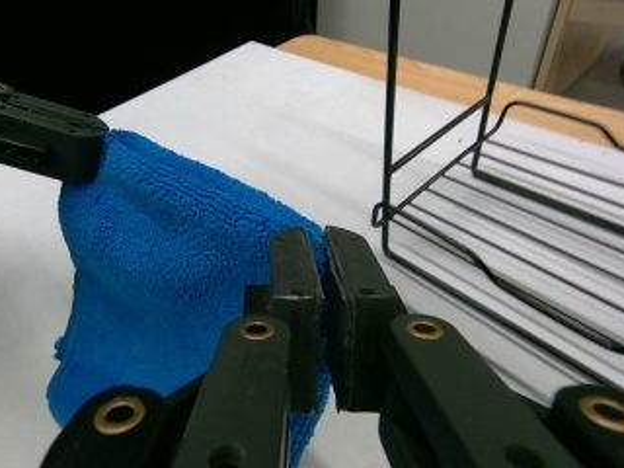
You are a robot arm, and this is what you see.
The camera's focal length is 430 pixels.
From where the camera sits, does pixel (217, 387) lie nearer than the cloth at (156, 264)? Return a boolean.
true
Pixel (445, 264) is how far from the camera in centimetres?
about 27.1cm
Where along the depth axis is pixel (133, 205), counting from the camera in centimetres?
about 16.5cm
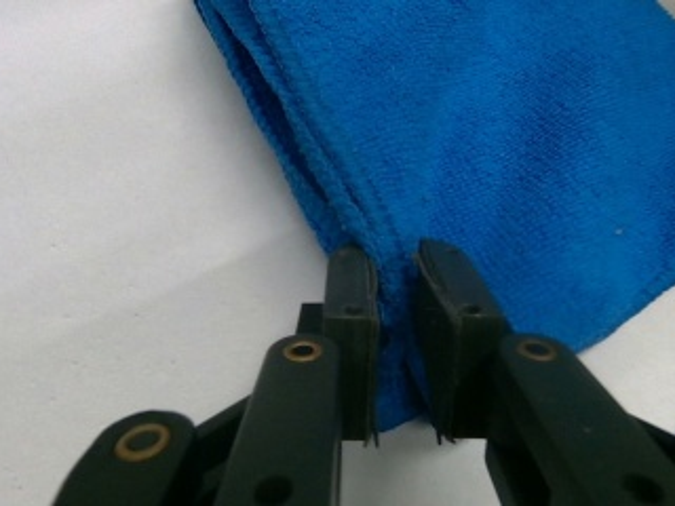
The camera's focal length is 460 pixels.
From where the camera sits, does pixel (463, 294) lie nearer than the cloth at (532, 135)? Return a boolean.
true
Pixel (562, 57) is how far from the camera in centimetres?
about 13.0cm
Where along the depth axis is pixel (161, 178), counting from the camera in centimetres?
about 12.5cm
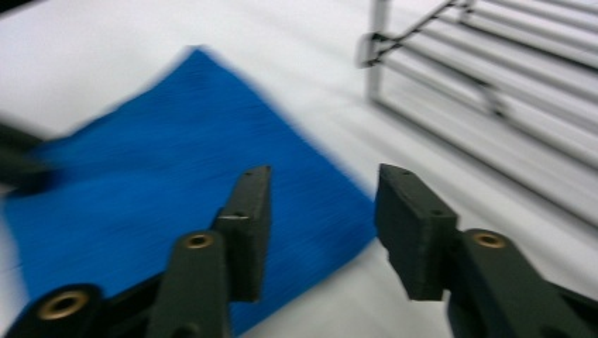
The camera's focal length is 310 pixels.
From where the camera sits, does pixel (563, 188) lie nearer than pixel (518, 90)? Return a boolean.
true
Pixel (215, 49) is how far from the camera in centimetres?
about 24.6cm
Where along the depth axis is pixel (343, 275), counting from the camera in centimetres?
about 13.7cm
